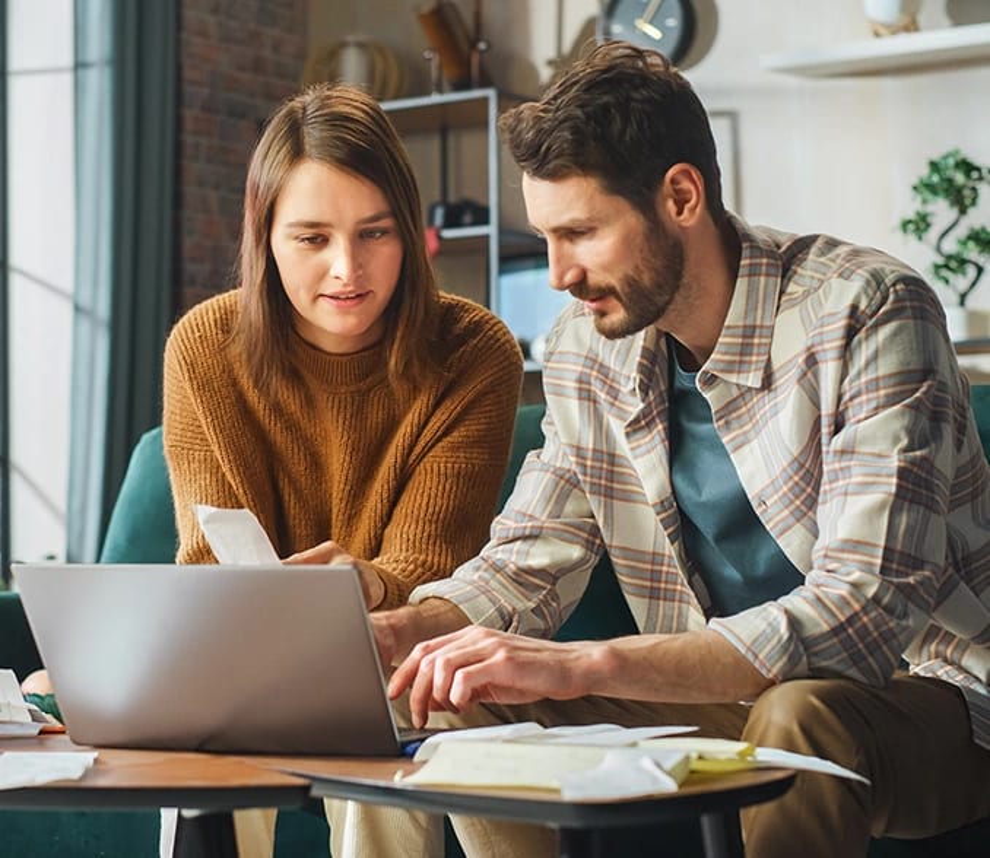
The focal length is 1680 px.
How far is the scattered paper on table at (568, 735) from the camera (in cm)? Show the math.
Edges: (405, 748), (695, 726)
Real size ~ 22.9 cm
Size in pixels = sqrt((695 - 405)**2 + (748 - 726)**2) = 291 px
Distance = focal length * real size / size in pixels = 1680 * 22.9 / 291 = 132.2 cm
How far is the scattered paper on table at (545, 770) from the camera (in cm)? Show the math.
Edges: (422, 763), (685, 778)
Real size ~ 18.7 cm
Size in pixels = sqrt((685 - 422)**2 + (778 - 763)**2) = 263 px
Distance = focal length * real size / size in pixels = 1680 * 18.7 / 263 = 119.5 cm
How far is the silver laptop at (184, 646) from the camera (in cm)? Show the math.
Edges: (38, 654), (379, 659)
Real size ~ 28.1 cm
Size in pixels = sqrt((379 - 38)**2 + (659 - 654)**2) = 341 px
Distance = focal length * real size / size in pixels = 1680 * 28.1 / 341 = 138.4 cm
